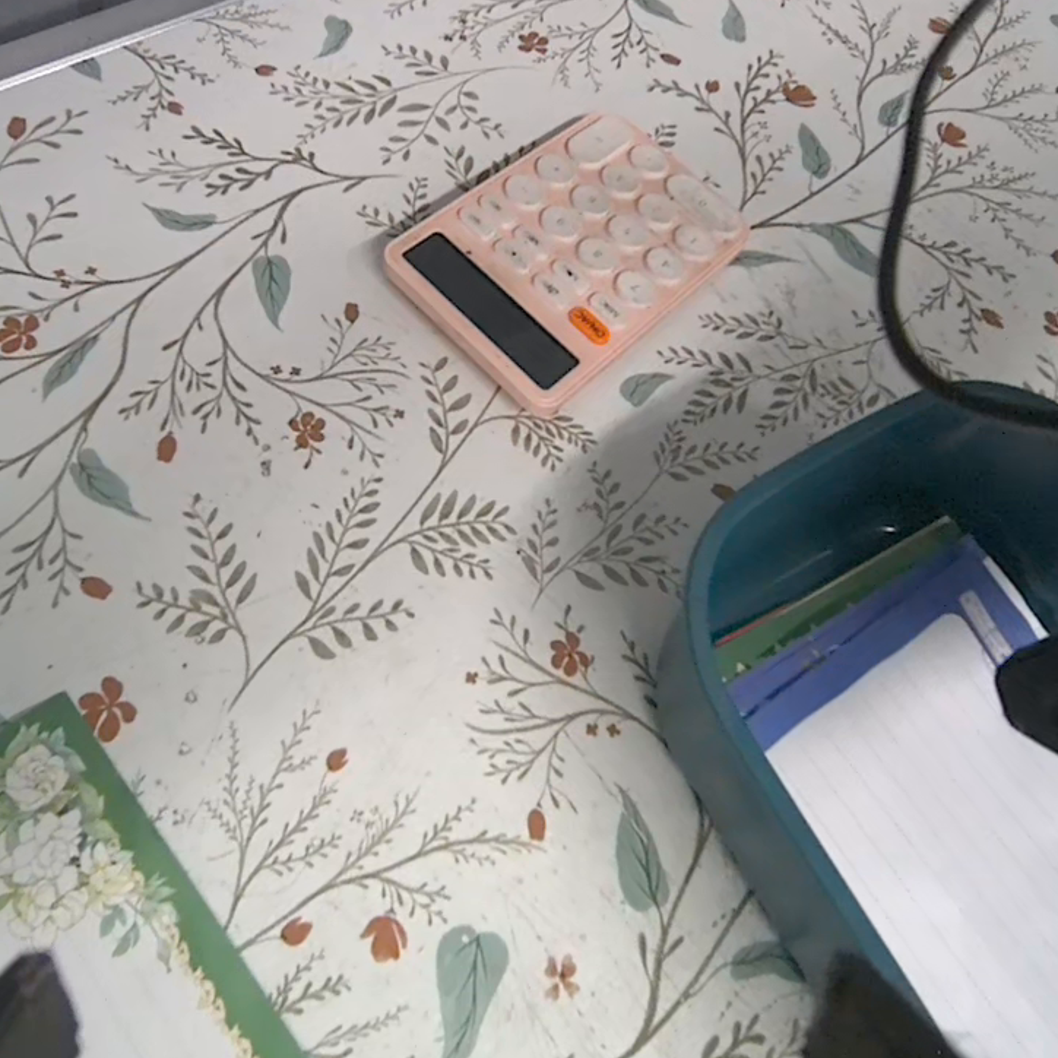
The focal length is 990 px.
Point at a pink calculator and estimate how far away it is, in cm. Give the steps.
Pixel: (567, 253)
Endpoints: (498, 173), (641, 333)
Span in the image = sqrt((641 - 498)^2 + (333 - 173)^2) = 215 px
Physical span ≈ 8.5 cm
Depth = focal length * physical span / span in the image = 990 * 8.5 / 215 = 39.1 cm
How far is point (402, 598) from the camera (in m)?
0.315
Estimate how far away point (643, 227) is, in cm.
39.0
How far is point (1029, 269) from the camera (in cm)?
42.5
